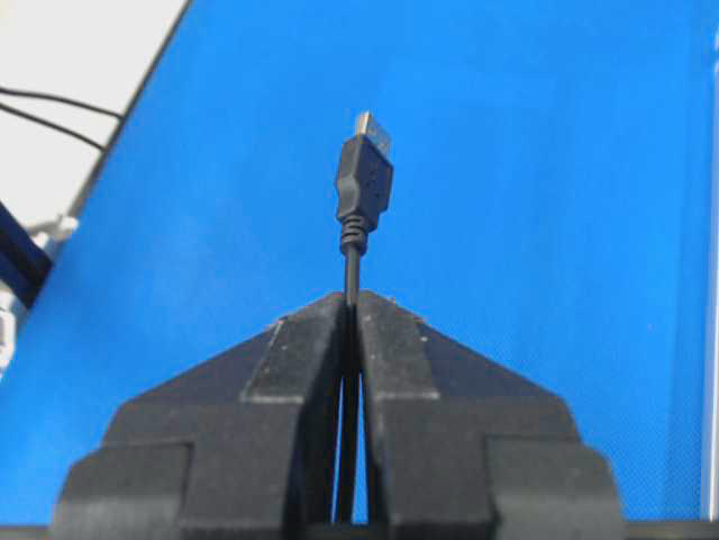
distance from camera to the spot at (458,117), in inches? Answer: 12.1
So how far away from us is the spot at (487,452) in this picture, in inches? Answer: 2.9
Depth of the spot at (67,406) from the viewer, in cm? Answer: 25.3
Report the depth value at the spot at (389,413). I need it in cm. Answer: 8.0
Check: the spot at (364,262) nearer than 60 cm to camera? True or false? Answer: true
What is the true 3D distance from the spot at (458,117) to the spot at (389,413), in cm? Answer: 24.4
